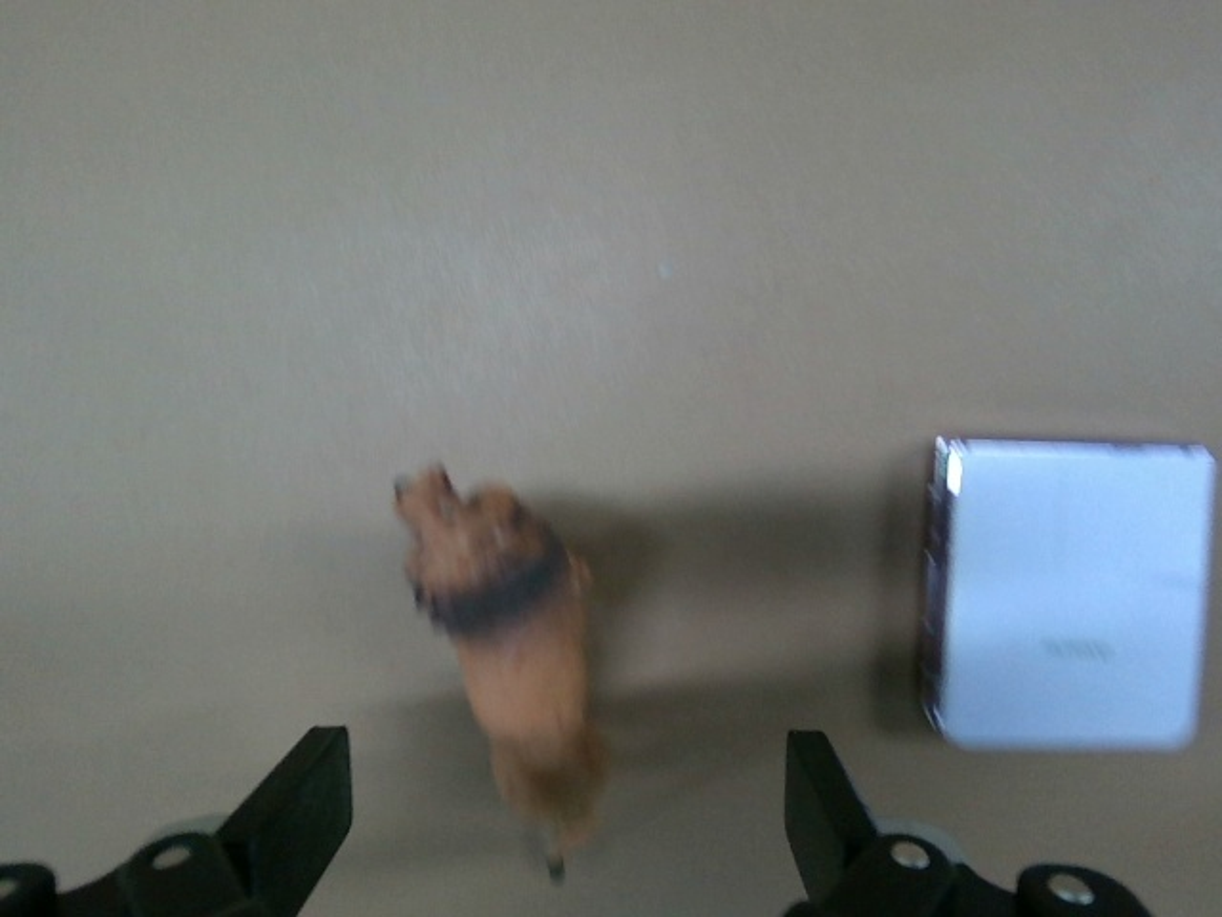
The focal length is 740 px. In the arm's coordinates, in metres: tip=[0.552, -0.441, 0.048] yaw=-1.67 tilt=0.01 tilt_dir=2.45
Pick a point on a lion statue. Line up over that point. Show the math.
Lion statue: at (506, 660)
Going straight down, the gripper lands at: (574, 717)
Offset right in the image ~ -0.014 m
Offset up in the image ~ 0.019 m
Image right, in the arm's axes = (cos(yaw), sin(yaw)) = (cos(-1.67), sin(-1.67)) = (-0.099, -0.995)
Image up, in the arm's axes = (-sin(yaw), cos(yaw)) = (0.995, -0.099)
Move = offset right * image right + offset up * image up = -0.014 * (-0.099, -0.995) + 0.019 * (0.995, -0.099) = (0.020, 0.012) m
Target = tip + move = (0.552, -0.441) + (0.020, 0.012) = (0.572, -0.429) m
Distance to move = sqrt(0.020**2 + 0.012**2) = 0.023 m
Lined up before the move (within 0.02 m)? 0.023 >= 0.02, so no
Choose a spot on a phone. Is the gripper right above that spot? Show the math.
Phone: at (1077, 591)
Going straight down, the gripper lands at: (574, 717)
Offset right in the image ~ 0.142 m
Offset up in the image ~ 0.020 m
Image right, in the arm's axes = (cos(yaw), sin(yaw)) = (cos(-1.67), sin(-1.67)) = (-0.099, -0.995)
Image up, in the arm's axes = (-sin(yaw), cos(yaw)) = (0.995, -0.099)
Move = offset right * image right + offset up * image up = 0.142 * (-0.099, -0.995) + 0.020 * (0.995, -0.099) = (0.006, -0.143) m
Target = tip + move = (0.552, -0.441) + (0.006, -0.143) = (0.558, -0.584) m
Distance to move = sqrt(0.006**2 + (-0.143)**2) = 0.143 m
Lined up (within 0.02 m)? 0.143 >= 0.02, so no
